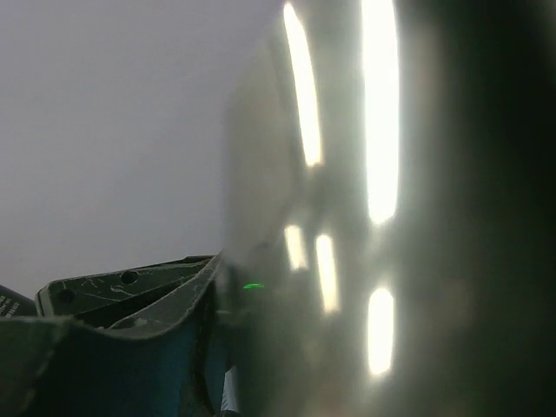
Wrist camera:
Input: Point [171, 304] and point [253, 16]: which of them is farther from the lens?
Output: Point [253, 16].
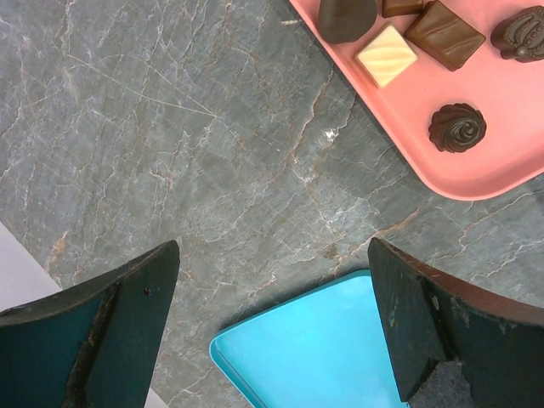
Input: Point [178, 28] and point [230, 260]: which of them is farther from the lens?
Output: Point [230, 260].
